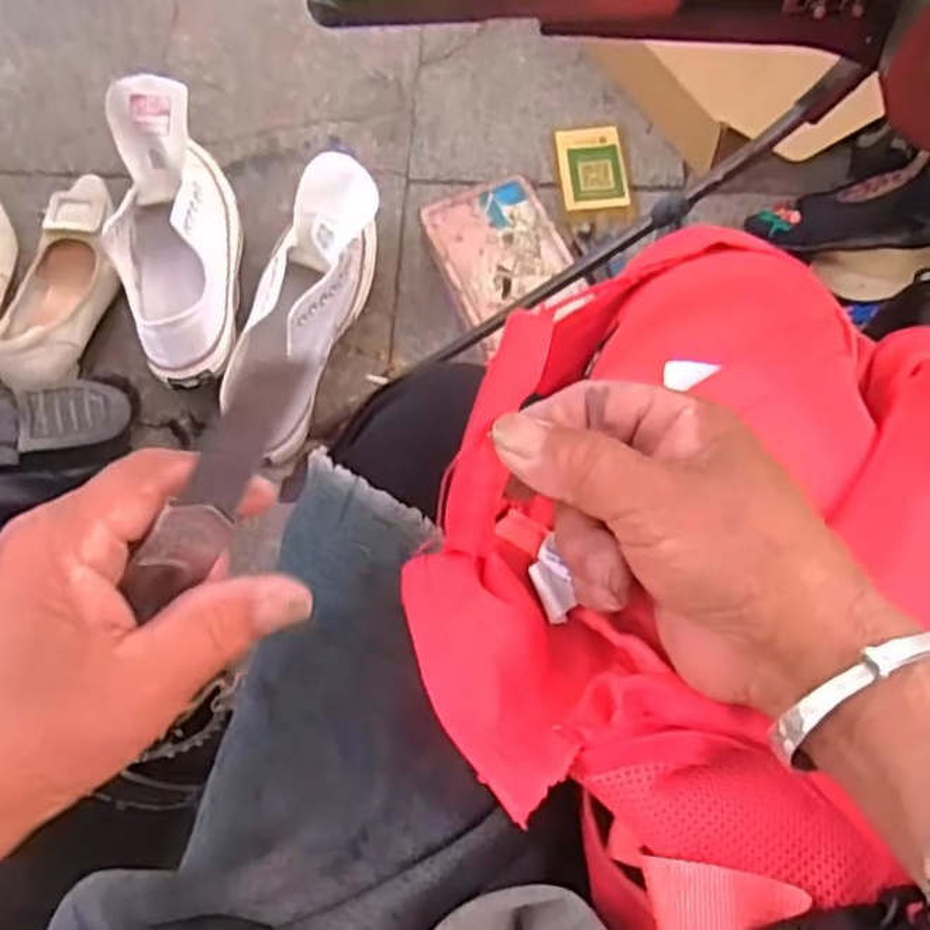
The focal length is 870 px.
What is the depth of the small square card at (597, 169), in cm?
90.9
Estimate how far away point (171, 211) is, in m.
0.75
